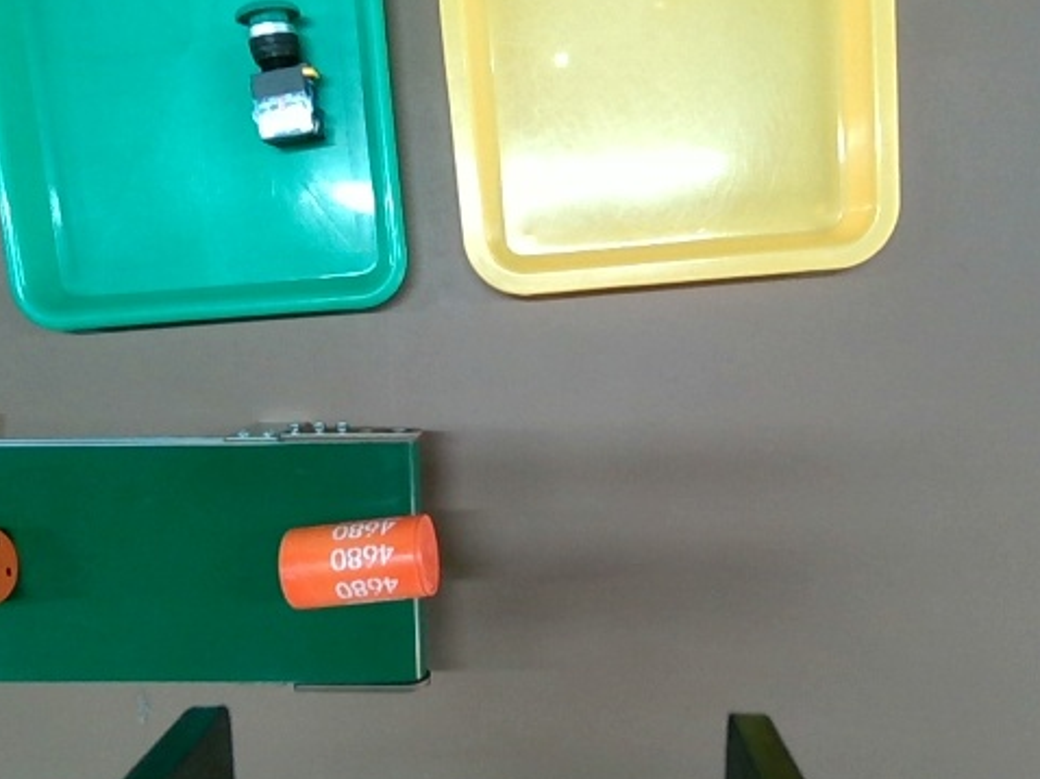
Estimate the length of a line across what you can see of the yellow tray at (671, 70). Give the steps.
Actual size ~ 26.6 cm
Opposite edges: (451, 99), (895, 88)
Apparent size = sqrt((895 - 451)**2 + (99 - 88)**2) = 444 px
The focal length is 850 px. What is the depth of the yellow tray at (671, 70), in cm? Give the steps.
Depth = focal length * actual size / apparent size = 850 * 26.6 / 444 = 50.9 cm
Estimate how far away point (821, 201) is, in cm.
53.1
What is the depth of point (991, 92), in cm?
51.7
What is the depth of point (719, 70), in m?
0.52
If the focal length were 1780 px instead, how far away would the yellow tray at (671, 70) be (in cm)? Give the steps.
Depth = focal length * actual size / apparent size = 1780 * 26.6 / 444 = 106.6 cm
